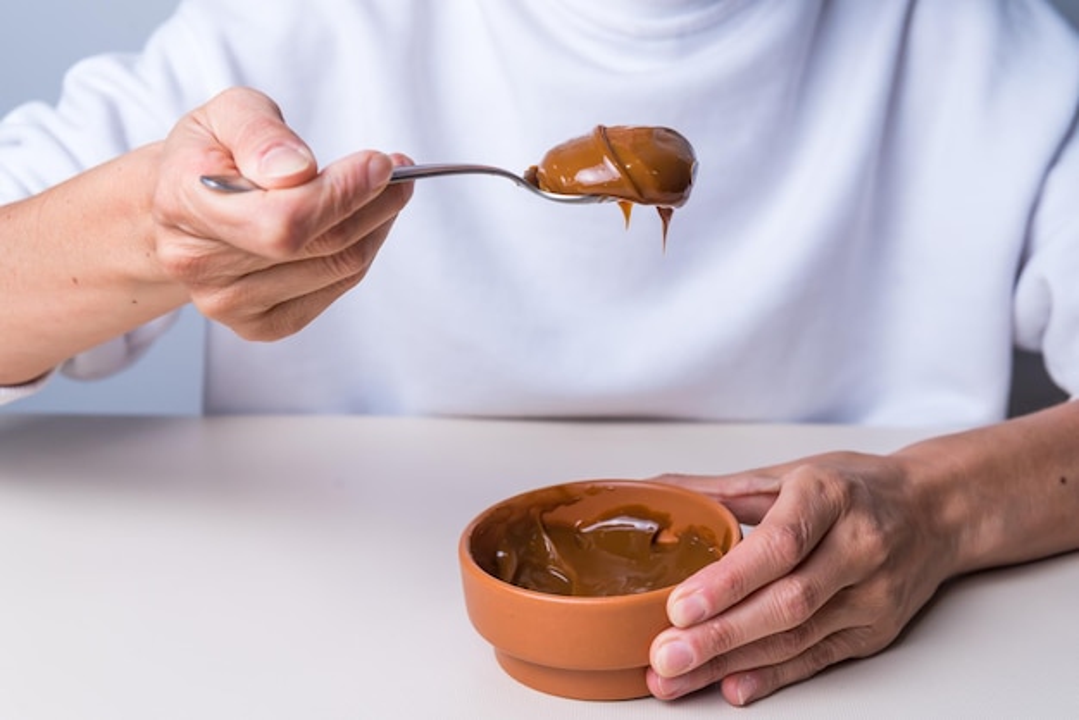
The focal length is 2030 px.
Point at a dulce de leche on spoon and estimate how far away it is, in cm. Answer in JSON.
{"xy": [623, 167], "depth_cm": 87.0}
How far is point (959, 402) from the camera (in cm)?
116.7
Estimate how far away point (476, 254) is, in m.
1.17
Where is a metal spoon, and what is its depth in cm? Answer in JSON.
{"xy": [417, 174], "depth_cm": 80.5}
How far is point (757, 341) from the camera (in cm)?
116.9
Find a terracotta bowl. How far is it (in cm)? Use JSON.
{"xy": [583, 622], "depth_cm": 76.5}
